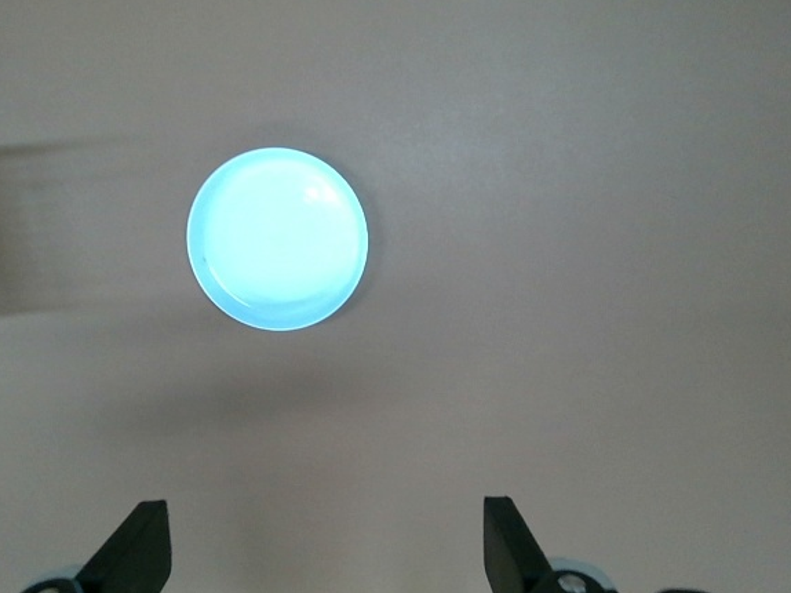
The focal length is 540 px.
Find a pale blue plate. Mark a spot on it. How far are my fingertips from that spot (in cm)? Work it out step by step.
Where the fingertips would meet: pixel (326, 508), depth ~ 16.4 cm
Pale blue plate: pixel (277, 228), depth ~ 55.4 cm
Ahead = object depth - fingertip depth = 55.4 - 16.4 = 39.0 cm
Right of the fingertips ~ -7.7 cm
Down from the fingertips ~ -14.9 cm
Total distance = sqrt(ahead**2 + right**2 + down**2) = sqrt(39.0**2 + (-7.7)**2 + (-14.9)**2) = 42.5 cm
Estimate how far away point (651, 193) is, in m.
0.548
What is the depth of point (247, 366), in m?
0.584
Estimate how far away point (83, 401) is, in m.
0.592
